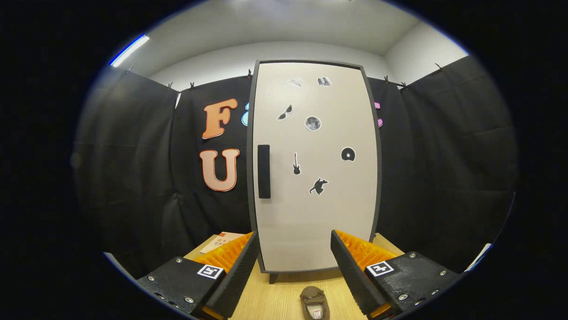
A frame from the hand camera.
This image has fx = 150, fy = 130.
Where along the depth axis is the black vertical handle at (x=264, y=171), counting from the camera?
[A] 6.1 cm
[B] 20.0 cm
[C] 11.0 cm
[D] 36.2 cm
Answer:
D
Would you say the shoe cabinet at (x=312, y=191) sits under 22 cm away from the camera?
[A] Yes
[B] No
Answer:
B
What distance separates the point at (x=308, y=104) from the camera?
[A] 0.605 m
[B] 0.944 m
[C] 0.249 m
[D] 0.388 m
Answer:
D
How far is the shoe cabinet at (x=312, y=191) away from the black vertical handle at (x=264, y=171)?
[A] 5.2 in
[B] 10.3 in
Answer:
A
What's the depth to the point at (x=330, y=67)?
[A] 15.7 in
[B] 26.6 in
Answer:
A
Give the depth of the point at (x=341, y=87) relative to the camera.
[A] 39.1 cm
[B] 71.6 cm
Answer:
A
